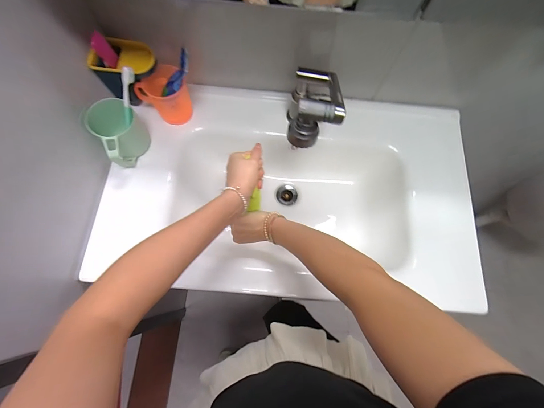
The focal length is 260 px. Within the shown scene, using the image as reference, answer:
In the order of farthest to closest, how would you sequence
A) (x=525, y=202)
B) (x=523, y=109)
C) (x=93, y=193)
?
(x=525, y=202) → (x=523, y=109) → (x=93, y=193)

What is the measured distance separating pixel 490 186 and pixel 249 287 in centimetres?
123.6

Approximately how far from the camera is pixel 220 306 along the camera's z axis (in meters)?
1.223

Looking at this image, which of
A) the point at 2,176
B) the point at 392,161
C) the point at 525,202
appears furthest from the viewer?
the point at 525,202

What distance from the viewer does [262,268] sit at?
0.547 m

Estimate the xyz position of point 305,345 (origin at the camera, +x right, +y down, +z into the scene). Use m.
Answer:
(0.053, 0.225, 0.415)

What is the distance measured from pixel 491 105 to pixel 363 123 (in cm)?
71.8

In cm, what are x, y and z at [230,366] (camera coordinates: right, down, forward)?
(-6.0, 23.7, 38.1)

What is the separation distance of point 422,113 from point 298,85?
33.4cm

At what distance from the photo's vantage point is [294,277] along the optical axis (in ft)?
1.753

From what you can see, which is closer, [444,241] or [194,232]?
[194,232]

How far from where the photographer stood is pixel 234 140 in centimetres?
66.2

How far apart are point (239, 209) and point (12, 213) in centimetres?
36.6

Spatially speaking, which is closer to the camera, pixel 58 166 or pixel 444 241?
pixel 58 166

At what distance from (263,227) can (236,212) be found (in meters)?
0.109

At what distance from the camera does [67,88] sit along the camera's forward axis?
18.88 inches

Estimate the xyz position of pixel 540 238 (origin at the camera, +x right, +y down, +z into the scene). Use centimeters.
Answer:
(112.2, 14.3, 108.8)

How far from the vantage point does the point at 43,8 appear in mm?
386

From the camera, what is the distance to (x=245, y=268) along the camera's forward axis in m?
0.545

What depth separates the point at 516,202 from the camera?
3.600 ft

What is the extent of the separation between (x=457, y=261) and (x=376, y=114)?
1.333 feet

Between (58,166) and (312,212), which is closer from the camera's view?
(58,166)

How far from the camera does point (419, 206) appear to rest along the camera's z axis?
0.692 metres
